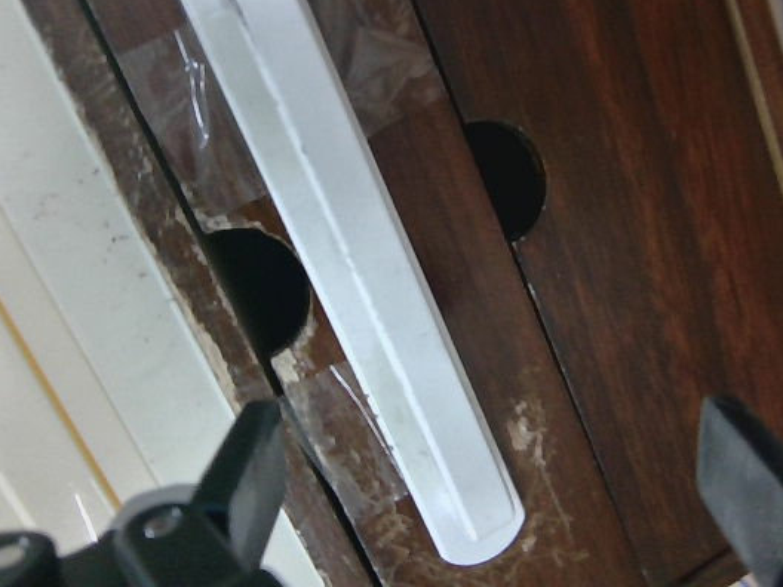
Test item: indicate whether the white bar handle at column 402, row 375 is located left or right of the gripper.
The answer is left.

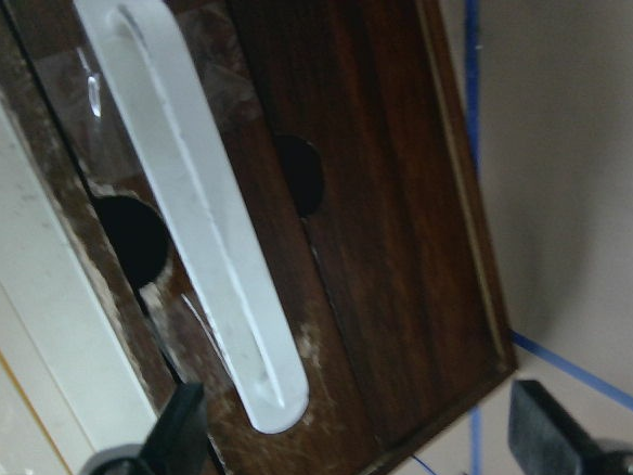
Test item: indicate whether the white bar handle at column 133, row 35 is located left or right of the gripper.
The answer is left.

